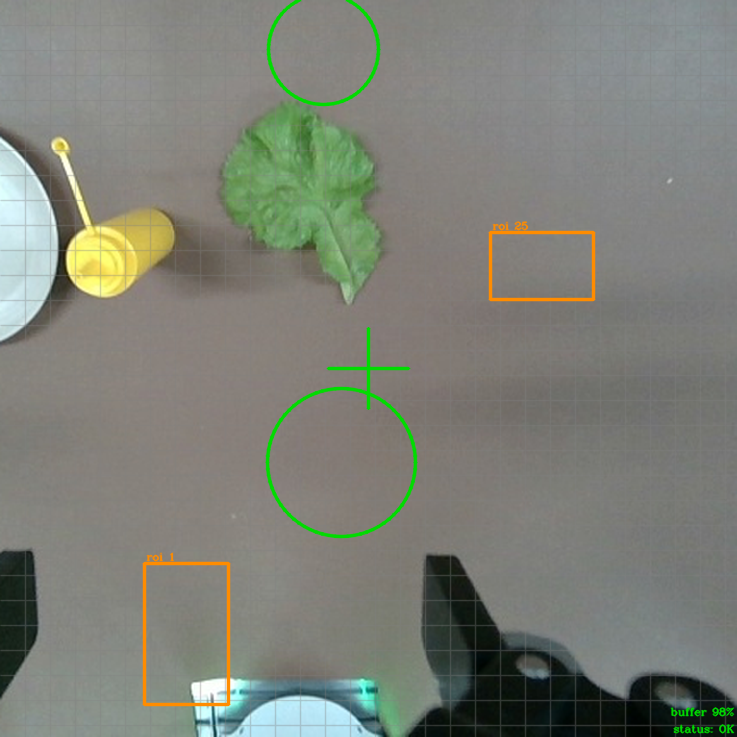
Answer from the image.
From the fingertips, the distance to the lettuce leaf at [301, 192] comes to 419mm.
